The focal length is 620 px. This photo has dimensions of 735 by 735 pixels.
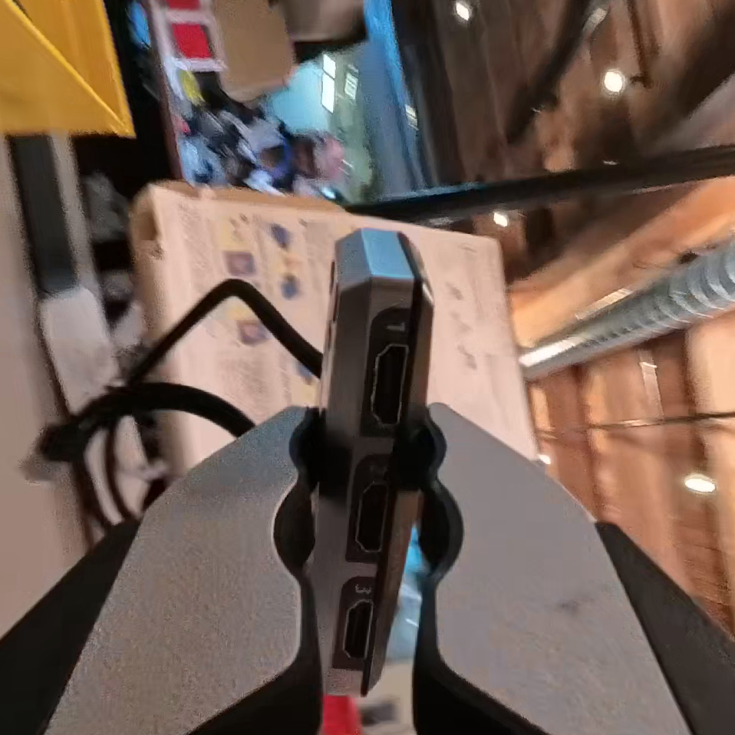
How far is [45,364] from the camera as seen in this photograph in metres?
0.513

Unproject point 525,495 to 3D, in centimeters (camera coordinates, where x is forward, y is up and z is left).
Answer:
(9.8, -2.2, -2.6)

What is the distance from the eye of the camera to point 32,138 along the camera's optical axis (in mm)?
609

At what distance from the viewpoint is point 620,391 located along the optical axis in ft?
15.326

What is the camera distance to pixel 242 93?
1.979 metres

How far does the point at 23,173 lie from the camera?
1.836ft

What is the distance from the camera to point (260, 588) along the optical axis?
0.079m

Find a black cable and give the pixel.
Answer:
(154, 397)

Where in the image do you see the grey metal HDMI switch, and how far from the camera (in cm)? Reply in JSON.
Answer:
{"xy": [369, 512], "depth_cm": 11.7}

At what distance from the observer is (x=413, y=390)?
0.113 metres

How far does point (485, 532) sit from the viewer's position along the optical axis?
90 millimetres

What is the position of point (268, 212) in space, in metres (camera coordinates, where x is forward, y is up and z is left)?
(0.611, 0.138, 0.093)
